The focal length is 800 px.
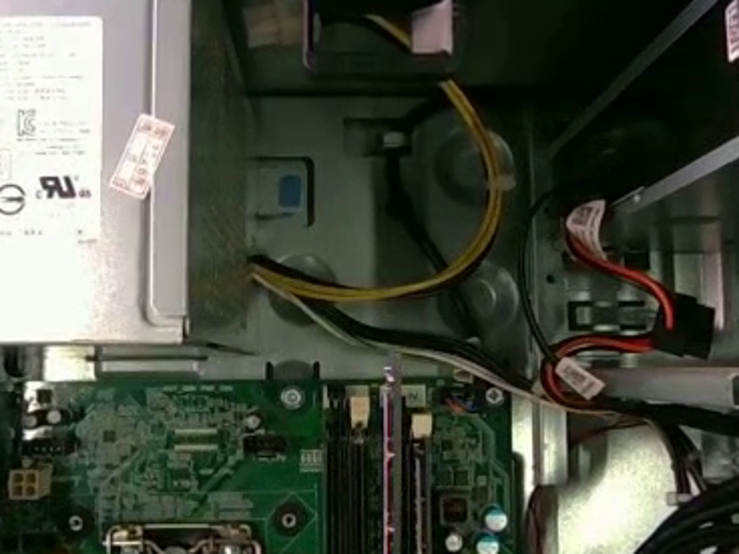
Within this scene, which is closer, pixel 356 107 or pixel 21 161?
pixel 21 161

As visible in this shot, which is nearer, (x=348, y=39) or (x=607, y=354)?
(x=348, y=39)

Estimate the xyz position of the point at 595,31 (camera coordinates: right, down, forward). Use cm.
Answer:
(6.4, -7.0, 22.9)

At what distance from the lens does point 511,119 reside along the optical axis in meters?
0.306

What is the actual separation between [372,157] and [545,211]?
0.224 ft

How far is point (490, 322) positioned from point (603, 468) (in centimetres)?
7.1

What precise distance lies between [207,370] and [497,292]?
111 mm

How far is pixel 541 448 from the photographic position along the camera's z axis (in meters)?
0.291

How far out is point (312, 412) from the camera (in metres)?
0.285

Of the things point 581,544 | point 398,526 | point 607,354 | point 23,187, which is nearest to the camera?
point 23,187

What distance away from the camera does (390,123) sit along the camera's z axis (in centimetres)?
30.8

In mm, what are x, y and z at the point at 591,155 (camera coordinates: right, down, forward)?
(72, -39, 261)

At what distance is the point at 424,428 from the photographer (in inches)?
10.65

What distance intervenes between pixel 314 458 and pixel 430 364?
5.4 cm

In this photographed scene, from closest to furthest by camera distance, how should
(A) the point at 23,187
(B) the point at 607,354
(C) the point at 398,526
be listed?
(A) the point at 23,187, (B) the point at 607,354, (C) the point at 398,526

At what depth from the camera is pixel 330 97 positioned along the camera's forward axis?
30.8 cm

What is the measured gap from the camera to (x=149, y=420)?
0.280m

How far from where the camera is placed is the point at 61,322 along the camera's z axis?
5.65 inches

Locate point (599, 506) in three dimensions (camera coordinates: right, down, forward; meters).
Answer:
(0.087, 0.087, 0.299)

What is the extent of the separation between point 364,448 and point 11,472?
125mm

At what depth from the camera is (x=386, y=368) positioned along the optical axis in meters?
0.290

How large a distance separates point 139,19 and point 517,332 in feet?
0.625

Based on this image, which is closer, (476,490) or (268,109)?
(476,490)
